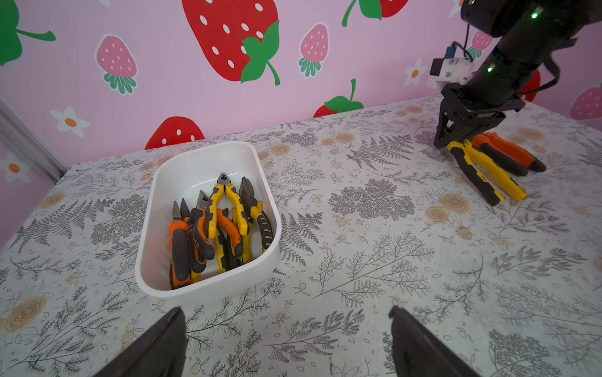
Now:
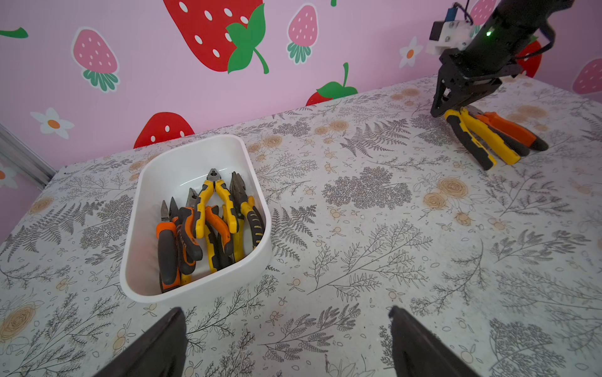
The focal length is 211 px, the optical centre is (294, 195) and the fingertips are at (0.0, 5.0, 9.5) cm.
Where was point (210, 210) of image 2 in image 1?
[220, 212]
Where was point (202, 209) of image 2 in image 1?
[214, 210]
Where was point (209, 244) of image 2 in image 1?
[219, 245]
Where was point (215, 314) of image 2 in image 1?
[222, 313]
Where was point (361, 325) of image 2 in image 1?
[364, 330]
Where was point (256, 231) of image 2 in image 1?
[266, 234]
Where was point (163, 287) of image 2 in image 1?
[174, 284]
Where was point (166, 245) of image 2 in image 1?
[180, 243]
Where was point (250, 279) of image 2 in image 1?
[257, 281]
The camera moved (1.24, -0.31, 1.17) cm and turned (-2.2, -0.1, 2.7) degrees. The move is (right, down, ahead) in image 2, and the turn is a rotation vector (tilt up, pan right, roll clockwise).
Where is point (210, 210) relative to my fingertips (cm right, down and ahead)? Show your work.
Match in image 1: (220, 212)
Lens distortion: small, but non-square pixels can throw off triangulation
Depth by eye: about 28.9 cm
Right of the camera: about -11.5 cm
Down from the camera: about 1.9 cm
From the fingertips = (right, down, depth) - fingertips = (-11.5, 1.9, 28.9) - (0.0, 5.0, 9.5) = (-11.5, -3.1, 19.4) cm
Between the fingers? no
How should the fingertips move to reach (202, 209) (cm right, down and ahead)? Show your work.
Match in image 1: (214, 210)
Lens distortion: small
Without the rotation = (214, 210) rotated by (2.2, 0.1, -2.7) degrees = (215, 206)
Shift in x = 215 - 202 = 13 px
Pixels from centre = 215 - 294 = -79 px
Depth = (focal length * move right - pixels from centre * move ahead) / shift = (211 * 1.24 - (-79) * 1.17) / 13 = (261.64 - (-92.43)) / 13 = 354.07 / 13 = 27.2 cm
Right of the camera: about -11.8 cm
Down from the camera: about 1.6 cm
From the fingertips = (right, down, depth) - fingertips = (-11.8, 1.6, 27.2) - (0.0, 5.0, 9.5) = (-11.8, -3.4, 17.7) cm
Between the fingers? no
